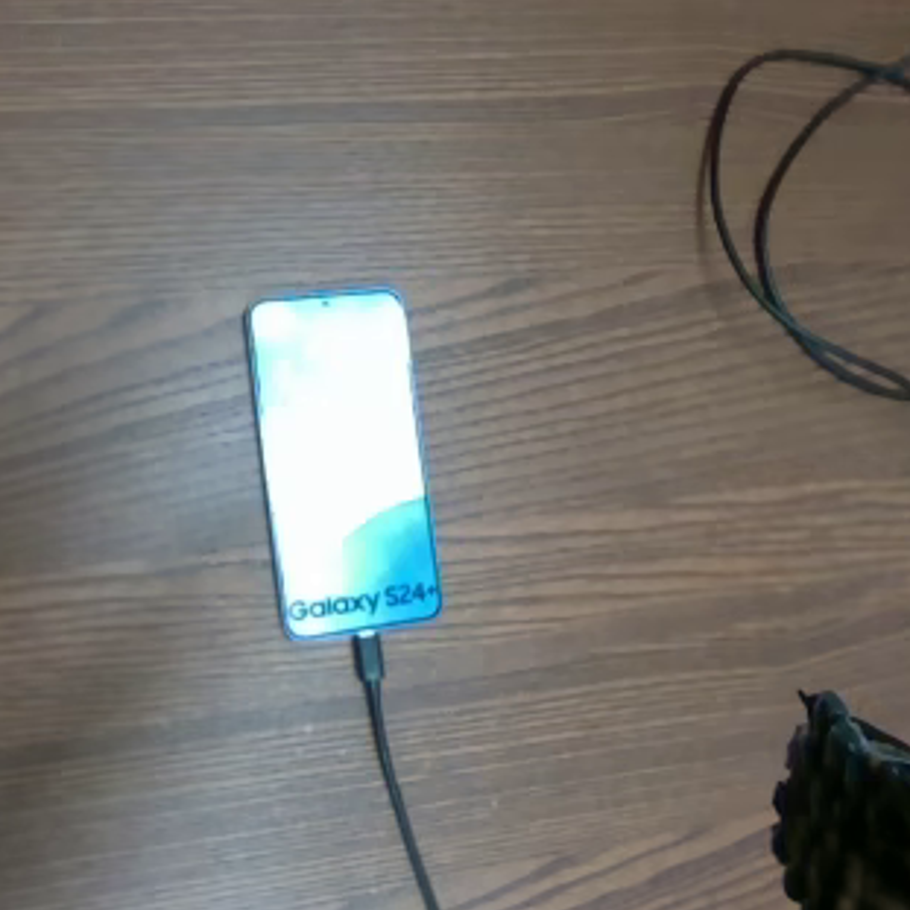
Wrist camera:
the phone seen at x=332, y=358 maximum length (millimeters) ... 157
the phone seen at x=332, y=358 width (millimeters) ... 73
